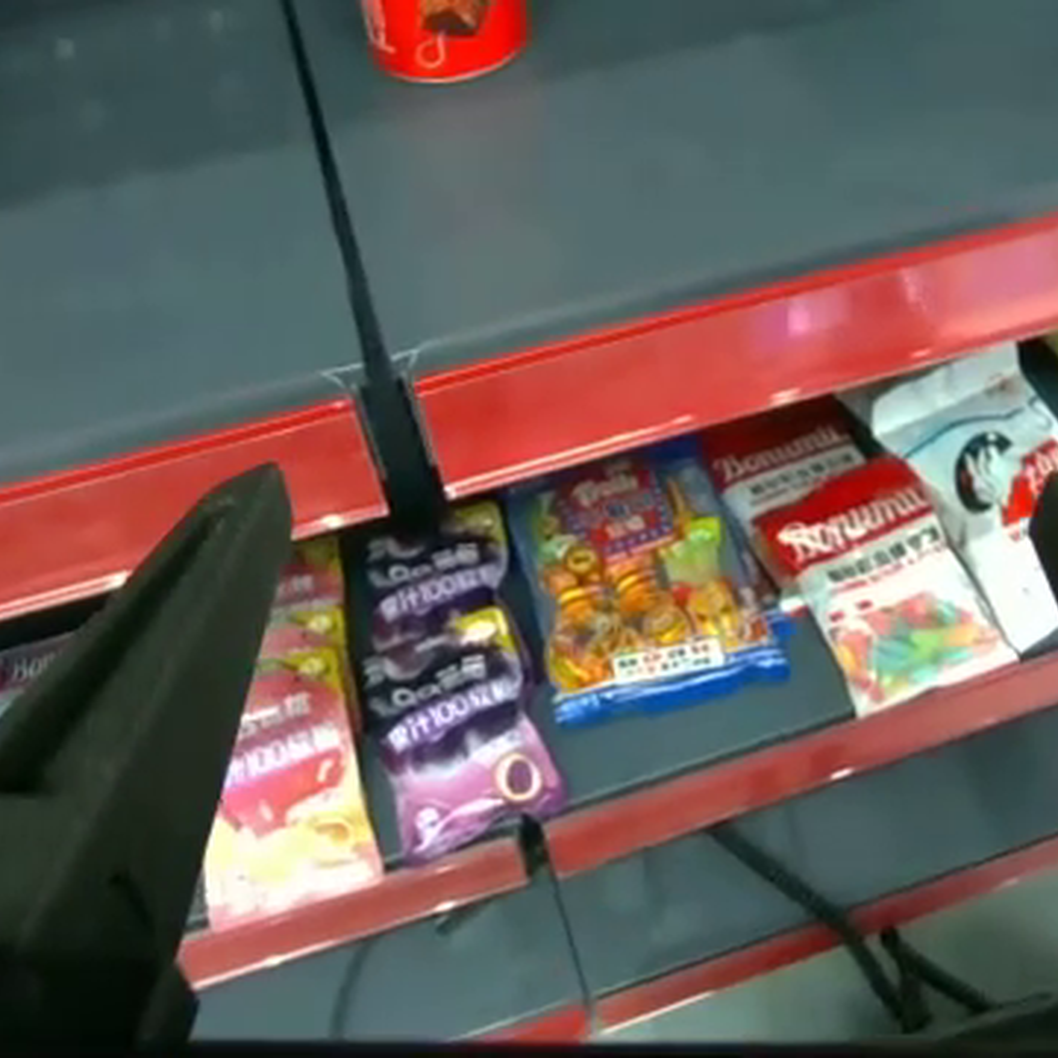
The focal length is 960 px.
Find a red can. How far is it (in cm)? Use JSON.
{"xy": [442, 42], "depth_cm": 38.2}
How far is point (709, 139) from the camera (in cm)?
34.8
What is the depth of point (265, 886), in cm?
59.7
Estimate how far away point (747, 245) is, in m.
0.309
